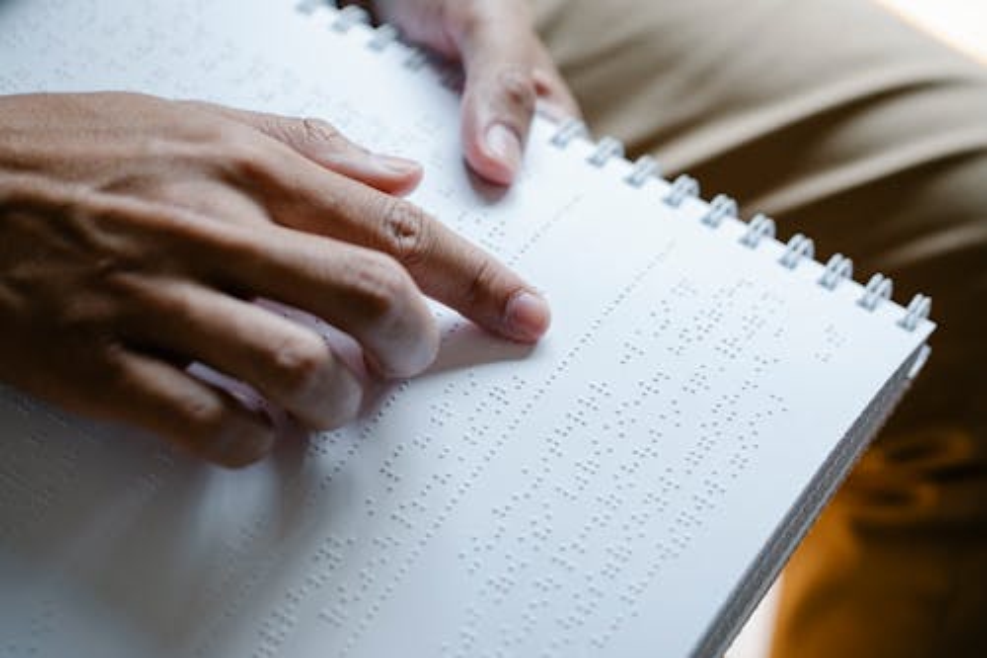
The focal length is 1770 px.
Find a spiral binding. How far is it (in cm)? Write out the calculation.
Pixel: (755, 226)
Opposite edges: (557, 127), (928, 317)
Apparent span = √((928 − 557)² + (317 − 127)²) = 417 px
True span ≈ 11.0 cm
Distance = focal length × true span / apparent span = 1770 × 11.0 / 417 = 46.7 cm
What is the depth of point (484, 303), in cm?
43.8
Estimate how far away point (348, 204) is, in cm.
43.7
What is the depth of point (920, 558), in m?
0.540
